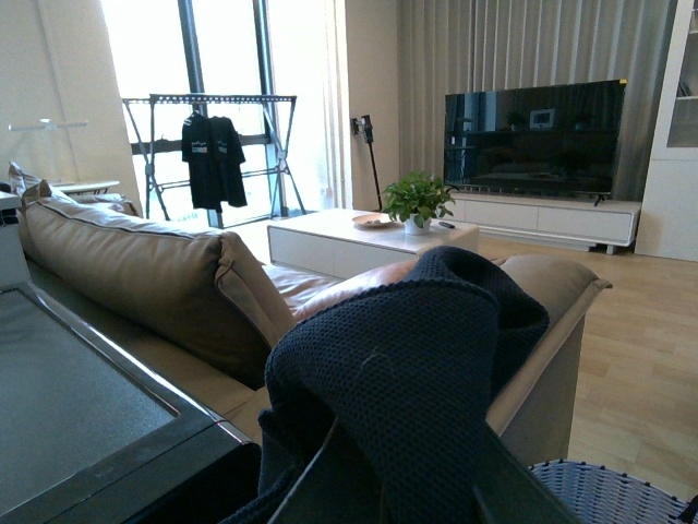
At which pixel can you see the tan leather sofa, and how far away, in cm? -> [165, 283], 63.3 centimetres
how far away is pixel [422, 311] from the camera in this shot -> 6.8 centimetres
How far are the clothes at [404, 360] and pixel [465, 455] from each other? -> 1.6 centimetres
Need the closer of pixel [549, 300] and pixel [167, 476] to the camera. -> pixel [167, 476]
